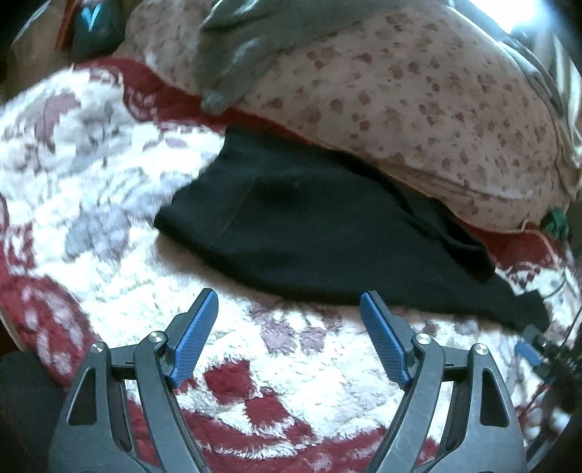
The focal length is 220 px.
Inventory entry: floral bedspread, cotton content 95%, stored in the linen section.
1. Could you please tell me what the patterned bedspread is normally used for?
Covering a bed
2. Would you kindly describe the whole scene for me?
A dark grey cloth item lies stretched across a white bedspread with red and greyish floral patterns. Behind it is a bulky, pale fabric bundle with small reddish motifs, with a grey-green cloth draped over it. Two black gripper fingers with blue inner pads reach in from the bottom of the view.
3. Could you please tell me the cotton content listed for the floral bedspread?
95%
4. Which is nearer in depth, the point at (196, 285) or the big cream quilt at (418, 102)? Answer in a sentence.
I'd say the point at (196, 285).
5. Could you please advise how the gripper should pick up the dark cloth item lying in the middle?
Pinch a fold gently and lift slowly
